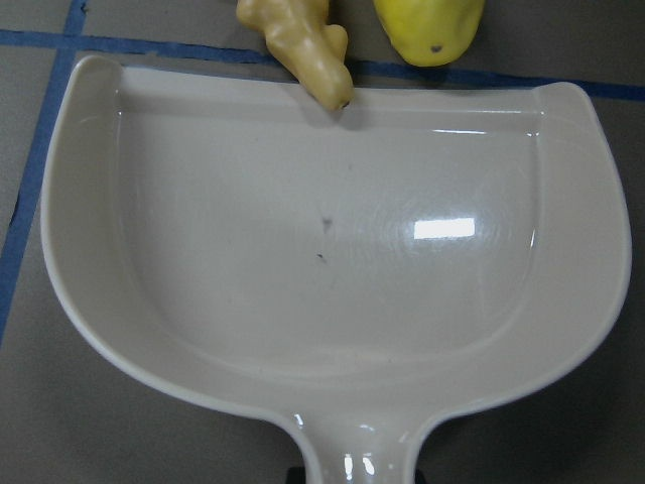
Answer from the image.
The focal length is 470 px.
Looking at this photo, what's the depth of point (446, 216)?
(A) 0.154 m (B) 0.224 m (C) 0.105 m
(B)

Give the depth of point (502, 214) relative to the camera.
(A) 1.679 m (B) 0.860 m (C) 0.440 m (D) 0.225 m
(D)

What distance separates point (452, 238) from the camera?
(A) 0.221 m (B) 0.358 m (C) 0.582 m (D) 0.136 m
(A)

